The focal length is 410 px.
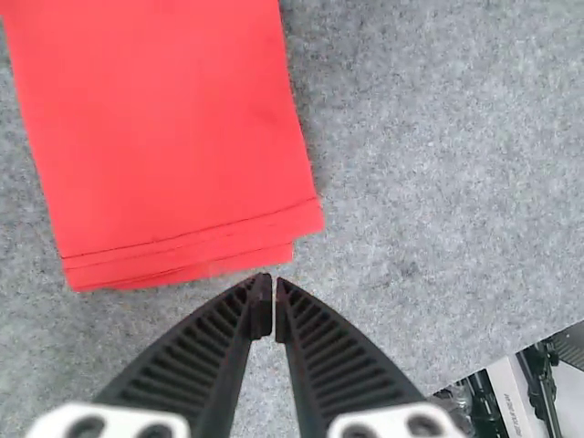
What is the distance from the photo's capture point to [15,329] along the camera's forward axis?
25.3 centimetres

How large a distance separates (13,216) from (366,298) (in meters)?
0.233

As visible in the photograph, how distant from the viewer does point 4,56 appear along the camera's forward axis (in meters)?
0.231

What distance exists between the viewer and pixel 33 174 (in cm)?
24.3

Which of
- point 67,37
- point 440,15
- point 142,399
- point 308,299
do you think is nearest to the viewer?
point 142,399

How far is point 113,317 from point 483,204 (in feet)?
0.882

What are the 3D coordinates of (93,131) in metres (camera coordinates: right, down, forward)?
(-0.114, -0.048, 0.226)

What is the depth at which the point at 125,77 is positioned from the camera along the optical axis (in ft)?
0.736

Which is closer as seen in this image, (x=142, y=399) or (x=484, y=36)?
(x=142, y=399)

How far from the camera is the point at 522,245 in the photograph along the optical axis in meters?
0.318

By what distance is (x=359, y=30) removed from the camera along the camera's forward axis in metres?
0.270

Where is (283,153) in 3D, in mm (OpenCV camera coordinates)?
(-10, -38, 238)

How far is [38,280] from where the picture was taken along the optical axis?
0.827 feet

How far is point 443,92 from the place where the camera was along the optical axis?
0.945 ft

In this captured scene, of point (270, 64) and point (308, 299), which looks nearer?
point (308, 299)

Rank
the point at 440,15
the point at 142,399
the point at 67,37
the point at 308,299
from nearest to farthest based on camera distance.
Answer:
the point at 142,399 < the point at 308,299 < the point at 67,37 < the point at 440,15

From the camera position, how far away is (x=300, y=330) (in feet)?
0.352

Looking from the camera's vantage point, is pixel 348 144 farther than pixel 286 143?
Yes

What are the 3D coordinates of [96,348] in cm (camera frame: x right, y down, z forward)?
(-13.1, 8.2, 26.4)

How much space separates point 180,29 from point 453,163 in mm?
200

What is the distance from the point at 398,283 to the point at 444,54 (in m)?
0.164

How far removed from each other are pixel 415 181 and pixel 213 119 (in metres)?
0.147

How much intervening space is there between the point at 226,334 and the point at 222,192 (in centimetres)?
14.1
